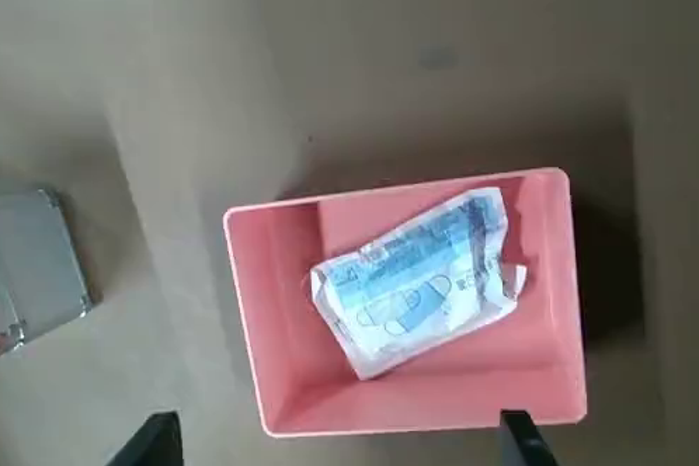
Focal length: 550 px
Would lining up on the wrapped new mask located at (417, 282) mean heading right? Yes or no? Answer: yes
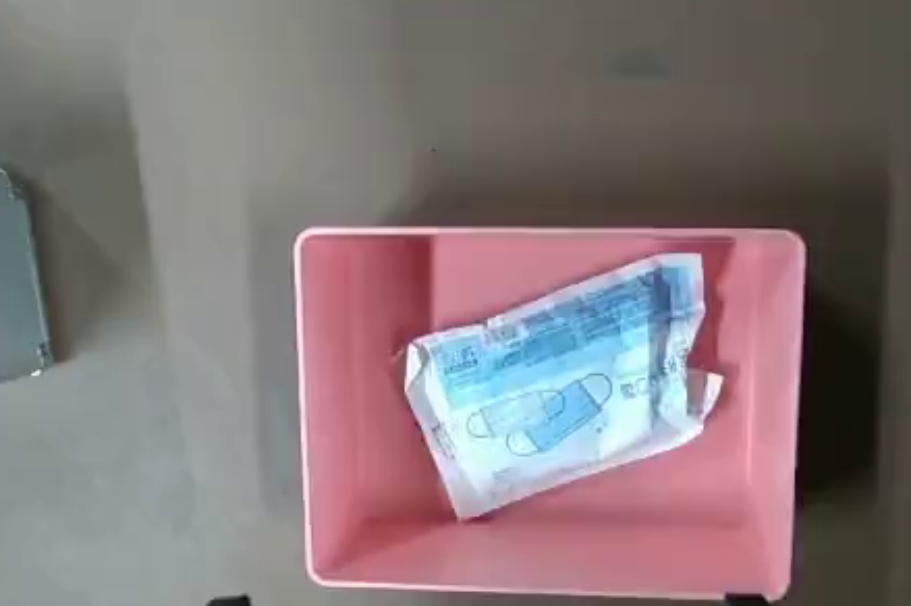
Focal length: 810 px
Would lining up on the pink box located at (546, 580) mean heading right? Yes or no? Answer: yes
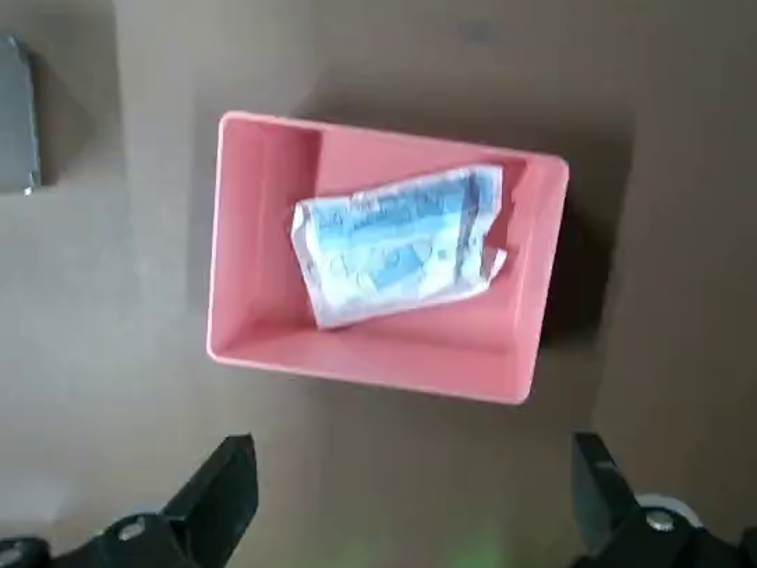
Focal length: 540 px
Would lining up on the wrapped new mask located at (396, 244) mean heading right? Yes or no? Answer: no
